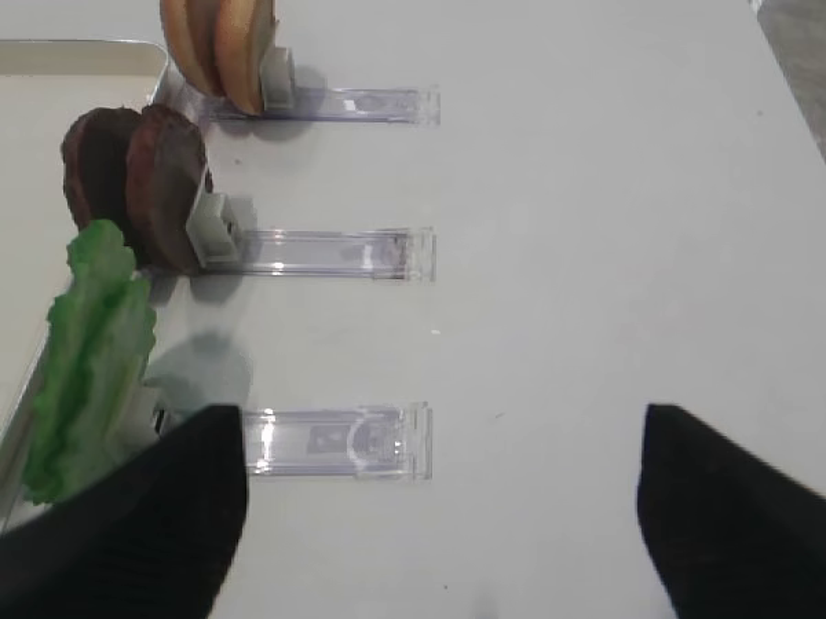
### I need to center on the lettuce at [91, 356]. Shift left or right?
Confirmed: left.

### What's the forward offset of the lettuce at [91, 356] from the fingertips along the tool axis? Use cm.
12.8 centimeters ahead.

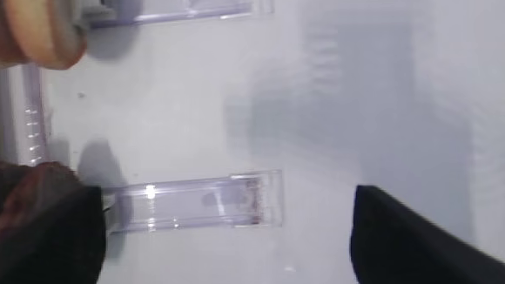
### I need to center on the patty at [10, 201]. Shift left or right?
Confirmed: left.

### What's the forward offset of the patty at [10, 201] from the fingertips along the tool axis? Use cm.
9.5 centimeters ahead.

